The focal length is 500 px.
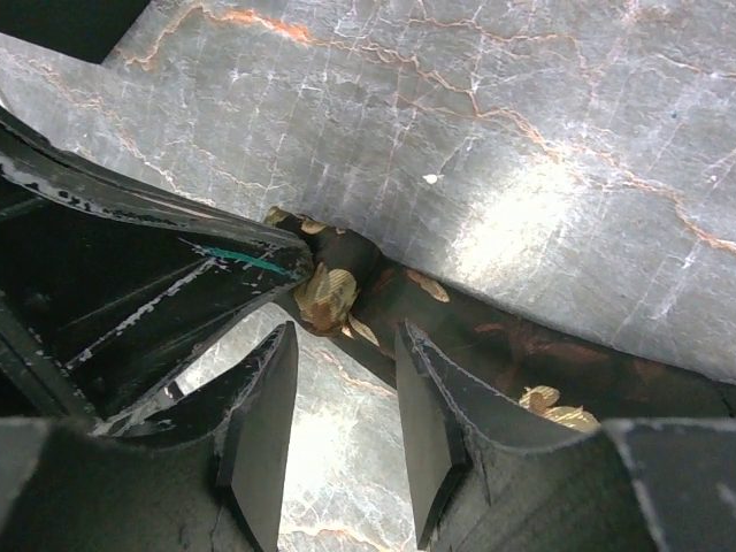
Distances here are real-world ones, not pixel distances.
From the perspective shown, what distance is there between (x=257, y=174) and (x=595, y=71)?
134 mm

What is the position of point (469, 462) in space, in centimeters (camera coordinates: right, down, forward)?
(1.2, 2.3, 6.1)

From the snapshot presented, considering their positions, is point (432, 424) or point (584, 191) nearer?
point (432, 424)

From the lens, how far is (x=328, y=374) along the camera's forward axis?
19.9 cm

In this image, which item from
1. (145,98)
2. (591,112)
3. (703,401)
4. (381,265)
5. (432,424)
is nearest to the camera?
(432,424)

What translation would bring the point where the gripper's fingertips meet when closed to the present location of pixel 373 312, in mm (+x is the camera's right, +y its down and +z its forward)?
(9, -4, 27)

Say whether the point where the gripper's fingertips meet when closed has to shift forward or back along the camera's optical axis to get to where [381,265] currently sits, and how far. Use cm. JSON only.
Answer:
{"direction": "forward", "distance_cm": 3.0}

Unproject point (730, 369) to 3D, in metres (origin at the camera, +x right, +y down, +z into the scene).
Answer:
(0.096, 0.025, 0.133)

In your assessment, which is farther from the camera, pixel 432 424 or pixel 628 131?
pixel 628 131

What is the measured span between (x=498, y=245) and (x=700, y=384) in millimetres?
66

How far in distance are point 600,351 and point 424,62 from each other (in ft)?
0.36

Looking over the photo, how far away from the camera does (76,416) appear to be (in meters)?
0.12

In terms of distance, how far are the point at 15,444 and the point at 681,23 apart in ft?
0.56

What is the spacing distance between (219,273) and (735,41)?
0.496ft

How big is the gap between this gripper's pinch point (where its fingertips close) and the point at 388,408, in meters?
0.05

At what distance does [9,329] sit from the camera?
0.10m

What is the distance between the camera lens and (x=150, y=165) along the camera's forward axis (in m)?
0.25

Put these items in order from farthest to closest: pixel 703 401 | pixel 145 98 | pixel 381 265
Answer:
pixel 145 98
pixel 381 265
pixel 703 401

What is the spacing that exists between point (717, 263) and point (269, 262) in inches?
4.90

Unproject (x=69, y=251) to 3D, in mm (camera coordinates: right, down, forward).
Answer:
(-70, -6, 113)

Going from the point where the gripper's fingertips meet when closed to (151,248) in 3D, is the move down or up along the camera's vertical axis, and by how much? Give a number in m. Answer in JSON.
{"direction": "up", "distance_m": 0.024}

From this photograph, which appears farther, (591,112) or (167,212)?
(591,112)

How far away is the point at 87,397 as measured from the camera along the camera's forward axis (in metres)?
0.12

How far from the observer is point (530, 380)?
146mm

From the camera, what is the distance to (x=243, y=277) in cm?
14.9

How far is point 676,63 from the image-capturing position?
0.451 ft

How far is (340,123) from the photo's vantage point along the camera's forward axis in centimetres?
19.3
